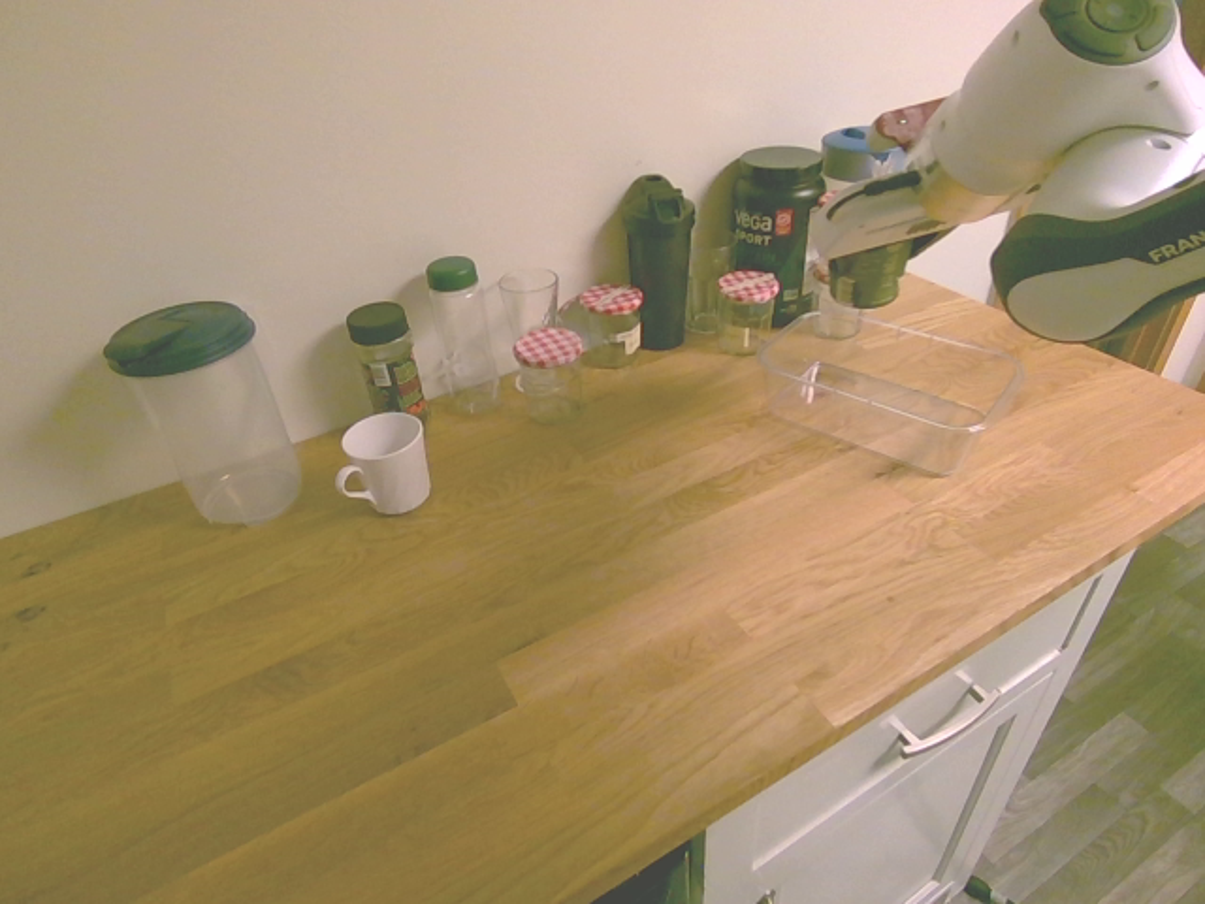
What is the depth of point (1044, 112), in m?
0.455
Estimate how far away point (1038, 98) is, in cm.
45.0
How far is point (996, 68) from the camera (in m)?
0.466
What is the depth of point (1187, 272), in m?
0.403
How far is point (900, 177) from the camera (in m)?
0.572
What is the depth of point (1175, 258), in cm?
40.1
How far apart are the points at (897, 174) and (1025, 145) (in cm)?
11.8
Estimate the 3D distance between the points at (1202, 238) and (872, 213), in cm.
23.7
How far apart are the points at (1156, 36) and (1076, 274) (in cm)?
13.3
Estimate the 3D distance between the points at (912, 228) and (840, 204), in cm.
9.8
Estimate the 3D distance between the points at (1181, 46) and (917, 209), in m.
0.191
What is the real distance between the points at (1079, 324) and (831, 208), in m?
0.220
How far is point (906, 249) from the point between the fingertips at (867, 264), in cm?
3.9
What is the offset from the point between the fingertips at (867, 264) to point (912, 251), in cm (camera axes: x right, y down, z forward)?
3.6, -0.7, -2.5
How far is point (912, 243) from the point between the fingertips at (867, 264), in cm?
4.7
